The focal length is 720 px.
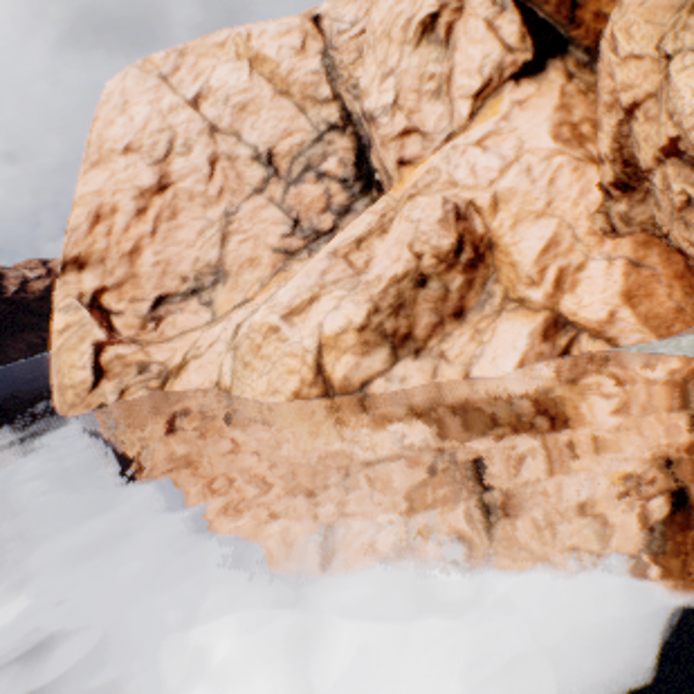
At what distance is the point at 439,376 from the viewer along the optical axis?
34.2 meters

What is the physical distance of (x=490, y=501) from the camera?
20.8m

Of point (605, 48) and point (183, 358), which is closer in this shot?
point (605, 48)

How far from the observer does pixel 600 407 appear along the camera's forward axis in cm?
2576

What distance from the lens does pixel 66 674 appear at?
17053 millimetres

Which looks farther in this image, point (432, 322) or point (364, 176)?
point (364, 176)

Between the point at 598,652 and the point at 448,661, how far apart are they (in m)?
2.72

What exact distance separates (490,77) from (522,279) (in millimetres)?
15137

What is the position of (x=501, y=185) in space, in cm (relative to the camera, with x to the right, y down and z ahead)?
(778, -836, 3733)

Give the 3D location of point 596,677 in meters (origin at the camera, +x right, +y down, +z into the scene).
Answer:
(4.21, 5.65, 13.24)

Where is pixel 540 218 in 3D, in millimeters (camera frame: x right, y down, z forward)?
(9284, -6341, 35938)

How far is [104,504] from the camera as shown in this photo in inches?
1119

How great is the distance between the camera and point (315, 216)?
5793 centimetres

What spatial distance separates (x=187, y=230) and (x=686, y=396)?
44.0 meters

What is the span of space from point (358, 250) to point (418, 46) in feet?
51.2

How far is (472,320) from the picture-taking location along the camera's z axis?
35.5m

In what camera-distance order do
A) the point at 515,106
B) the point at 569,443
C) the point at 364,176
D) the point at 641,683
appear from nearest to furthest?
the point at 641,683, the point at 569,443, the point at 515,106, the point at 364,176

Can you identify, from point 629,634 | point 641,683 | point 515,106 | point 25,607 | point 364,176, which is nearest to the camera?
point 641,683

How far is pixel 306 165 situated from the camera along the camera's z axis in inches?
2316

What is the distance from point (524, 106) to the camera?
41668 millimetres

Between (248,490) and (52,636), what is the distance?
8.71m

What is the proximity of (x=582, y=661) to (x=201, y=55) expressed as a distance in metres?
62.7

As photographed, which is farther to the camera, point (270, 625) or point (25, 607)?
point (25, 607)
